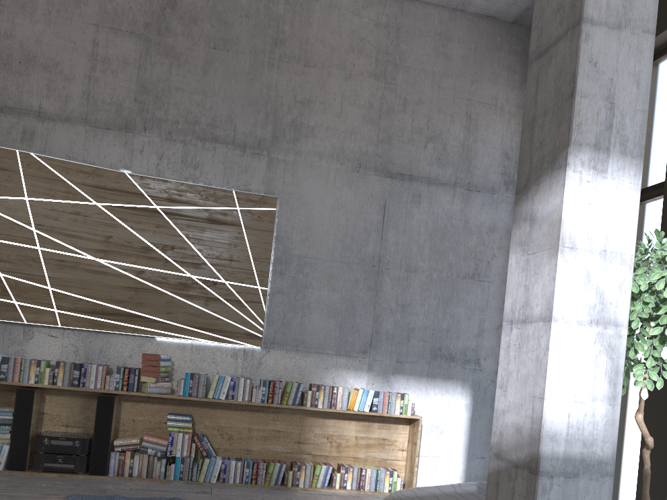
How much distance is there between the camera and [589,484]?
268 centimetres

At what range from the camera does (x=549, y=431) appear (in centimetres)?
268

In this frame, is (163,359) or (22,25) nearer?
(163,359)

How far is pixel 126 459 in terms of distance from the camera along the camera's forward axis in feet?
16.9

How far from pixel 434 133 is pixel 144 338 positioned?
3.66m

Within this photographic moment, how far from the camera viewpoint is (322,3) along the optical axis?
6468 mm

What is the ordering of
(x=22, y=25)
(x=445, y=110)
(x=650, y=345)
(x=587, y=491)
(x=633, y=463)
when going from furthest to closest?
(x=445, y=110)
(x=22, y=25)
(x=633, y=463)
(x=650, y=345)
(x=587, y=491)

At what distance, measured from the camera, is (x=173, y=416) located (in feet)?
17.4

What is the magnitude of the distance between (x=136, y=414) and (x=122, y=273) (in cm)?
135

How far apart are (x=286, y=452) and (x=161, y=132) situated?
3364 mm

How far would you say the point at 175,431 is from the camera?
5277 mm

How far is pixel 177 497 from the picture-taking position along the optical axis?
4.59 meters

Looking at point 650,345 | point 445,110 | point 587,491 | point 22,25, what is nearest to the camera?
point 587,491

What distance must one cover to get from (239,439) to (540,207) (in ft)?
12.6

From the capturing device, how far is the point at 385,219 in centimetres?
627

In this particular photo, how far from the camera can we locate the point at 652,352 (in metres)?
2.87

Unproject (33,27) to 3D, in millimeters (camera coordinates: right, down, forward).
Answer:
(-2779, -2033, 5851)

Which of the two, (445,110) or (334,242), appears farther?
(445,110)

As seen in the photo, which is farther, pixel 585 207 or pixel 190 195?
pixel 190 195

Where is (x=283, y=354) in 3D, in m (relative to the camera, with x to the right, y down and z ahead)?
(-0.51, 1.04, 5.85)

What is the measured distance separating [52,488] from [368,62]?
5046 millimetres

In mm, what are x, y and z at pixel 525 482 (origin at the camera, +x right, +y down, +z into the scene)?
(932, 1114, 2721)

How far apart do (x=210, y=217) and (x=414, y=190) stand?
7.00ft
